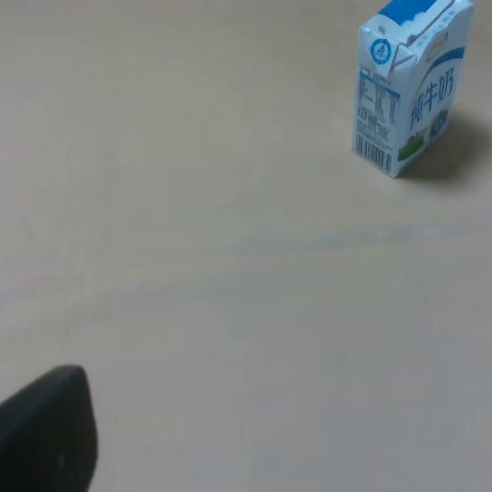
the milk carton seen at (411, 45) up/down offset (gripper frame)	43 mm up
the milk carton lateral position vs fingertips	49 mm to the right
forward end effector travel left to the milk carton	272 mm
